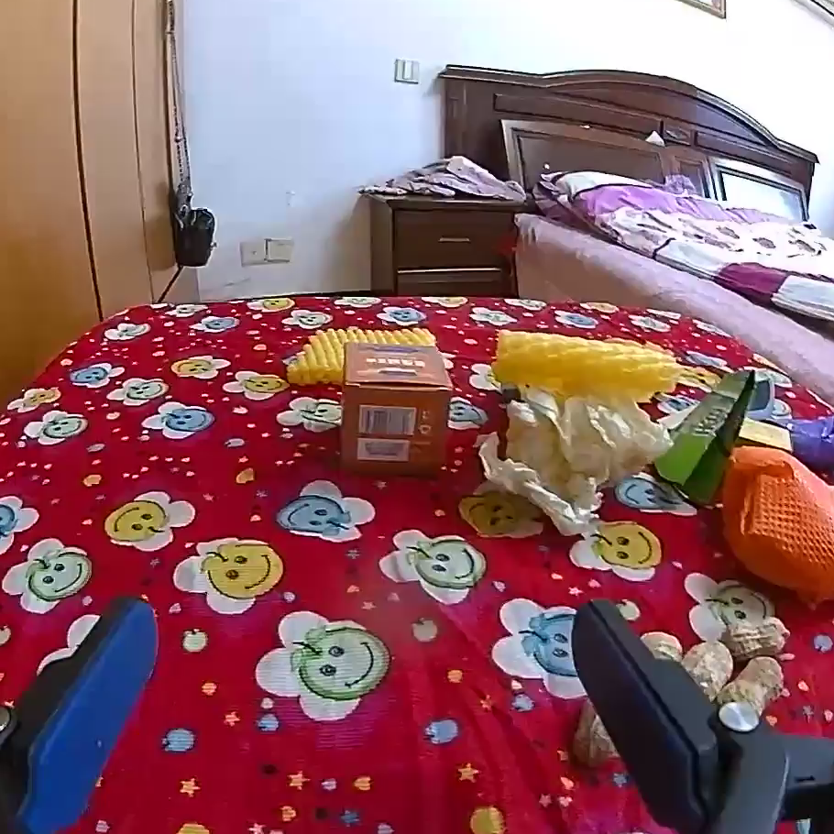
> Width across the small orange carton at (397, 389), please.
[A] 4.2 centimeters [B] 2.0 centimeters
[A]
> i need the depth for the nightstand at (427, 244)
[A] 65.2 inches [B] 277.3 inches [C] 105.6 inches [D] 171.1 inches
[A]
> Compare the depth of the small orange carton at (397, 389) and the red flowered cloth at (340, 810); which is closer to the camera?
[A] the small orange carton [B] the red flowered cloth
[B]
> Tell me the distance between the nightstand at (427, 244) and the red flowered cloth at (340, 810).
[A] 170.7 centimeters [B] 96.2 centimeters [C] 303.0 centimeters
[A]
